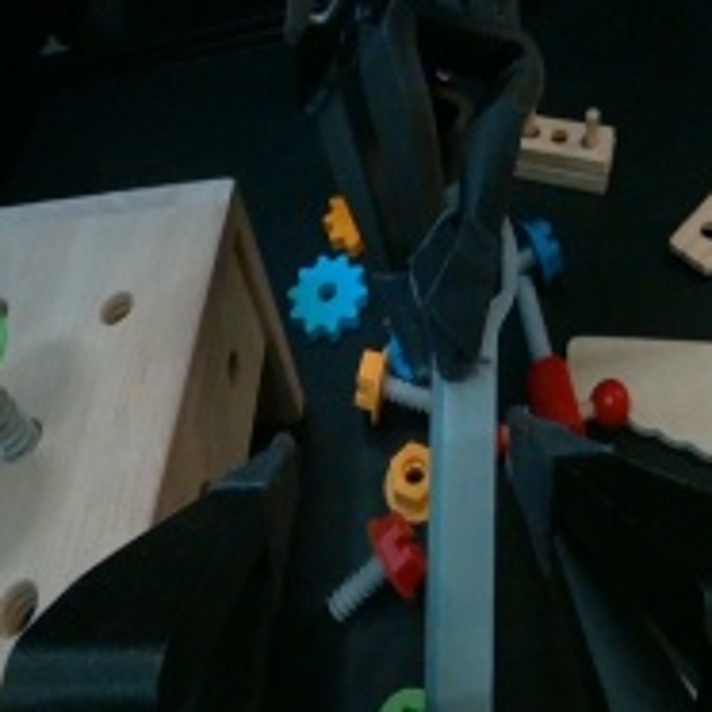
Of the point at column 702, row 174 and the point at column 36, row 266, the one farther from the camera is the point at column 702, row 174.
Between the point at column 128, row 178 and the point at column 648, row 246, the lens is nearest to the point at column 648, row 246.
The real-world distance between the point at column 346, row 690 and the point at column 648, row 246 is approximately 0.263 metres.
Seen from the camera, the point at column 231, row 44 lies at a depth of 0.572 metres.
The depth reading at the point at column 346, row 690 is 0.264 metres.
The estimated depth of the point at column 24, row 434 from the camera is 0.201 metres.
